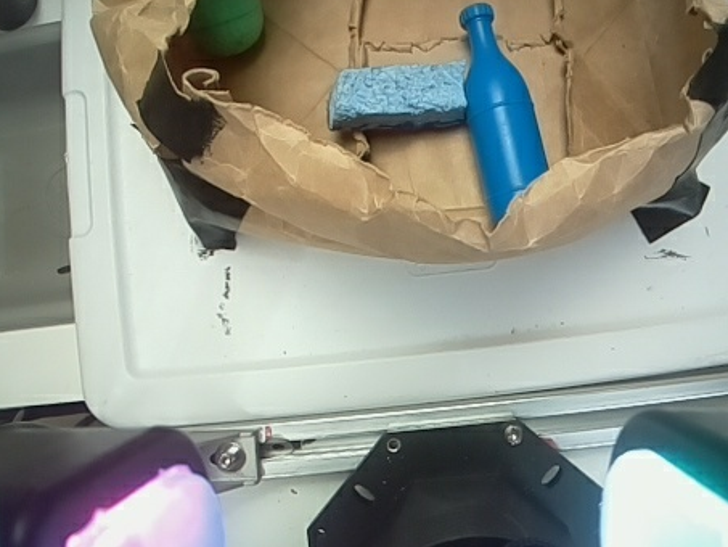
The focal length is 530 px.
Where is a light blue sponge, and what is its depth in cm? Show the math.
Position in the image: (399, 97)
Opposite edges: (330, 102), (463, 94)
Apparent size = √((463 − 330)² + (102 − 94)²) = 133 px
Physical size ≈ 6.6 cm
Depth = focal length × physical size ÷ apparent size = 530 × 6.6 ÷ 133 = 26.3 cm
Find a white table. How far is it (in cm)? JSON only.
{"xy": [436, 330], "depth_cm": 27.8}
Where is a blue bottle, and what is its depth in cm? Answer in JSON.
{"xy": [500, 123], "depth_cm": 25.5}
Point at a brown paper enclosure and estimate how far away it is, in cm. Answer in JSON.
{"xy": [307, 193], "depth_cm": 16.4}
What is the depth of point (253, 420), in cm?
28.1
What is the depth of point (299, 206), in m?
0.17
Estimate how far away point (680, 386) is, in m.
0.27
